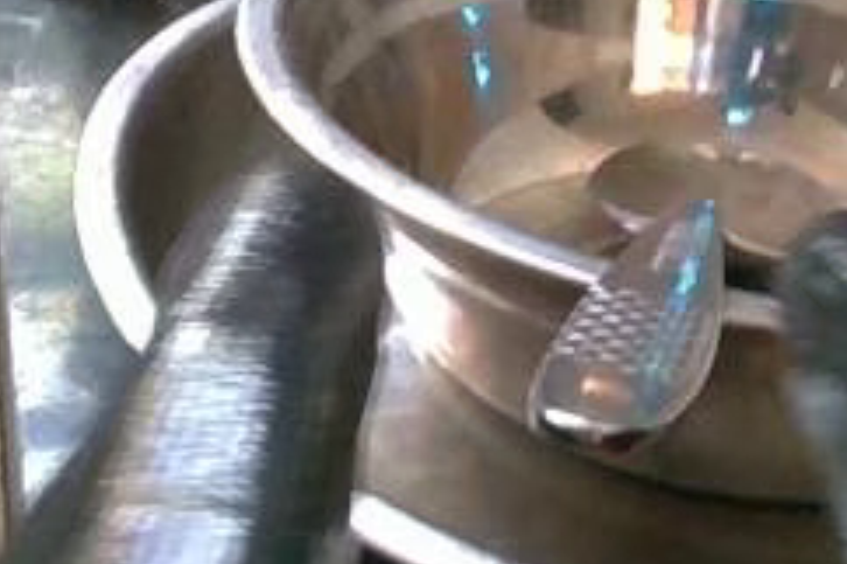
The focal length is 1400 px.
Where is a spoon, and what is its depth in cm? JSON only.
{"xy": [635, 313], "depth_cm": 14.4}
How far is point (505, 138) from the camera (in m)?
0.234
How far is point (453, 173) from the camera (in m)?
0.227
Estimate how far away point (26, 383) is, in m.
0.198
